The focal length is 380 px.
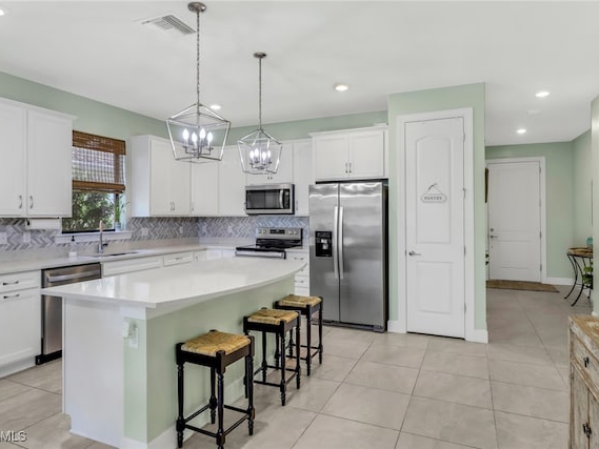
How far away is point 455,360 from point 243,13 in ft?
11.2

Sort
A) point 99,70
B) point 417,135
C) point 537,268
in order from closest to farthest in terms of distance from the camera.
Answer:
point 99,70
point 417,135
point 537,268

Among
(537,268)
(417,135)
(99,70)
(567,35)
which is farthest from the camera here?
(537,268)

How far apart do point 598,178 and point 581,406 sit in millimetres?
3998

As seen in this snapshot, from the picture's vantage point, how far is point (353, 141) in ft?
15.8

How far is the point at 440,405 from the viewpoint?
276 centimetres

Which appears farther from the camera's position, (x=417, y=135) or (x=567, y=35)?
(x=417, y=135)

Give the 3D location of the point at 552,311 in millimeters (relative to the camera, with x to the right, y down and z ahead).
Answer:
(3496, 1210, 5408)

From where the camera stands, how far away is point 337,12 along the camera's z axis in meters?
2.67

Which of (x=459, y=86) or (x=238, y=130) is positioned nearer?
(x=459, y=86)

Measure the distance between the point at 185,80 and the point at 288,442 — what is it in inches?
136

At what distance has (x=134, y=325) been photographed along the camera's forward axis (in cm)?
209

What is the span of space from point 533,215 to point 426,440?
6545 millimetres

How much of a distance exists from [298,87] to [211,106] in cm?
133

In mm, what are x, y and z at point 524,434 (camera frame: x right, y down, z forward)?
(1379, 1290, 2389)

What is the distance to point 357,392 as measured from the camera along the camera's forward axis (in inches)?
116

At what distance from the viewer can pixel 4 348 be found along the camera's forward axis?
10.4ft

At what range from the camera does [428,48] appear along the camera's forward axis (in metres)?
3.25

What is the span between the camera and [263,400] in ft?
9.22

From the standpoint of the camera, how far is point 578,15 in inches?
108

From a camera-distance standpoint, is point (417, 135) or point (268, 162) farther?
point (417, 135)

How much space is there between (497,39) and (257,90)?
94.2 inches

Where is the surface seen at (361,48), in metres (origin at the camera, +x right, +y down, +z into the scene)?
(0.52, -1.48, 3.25)
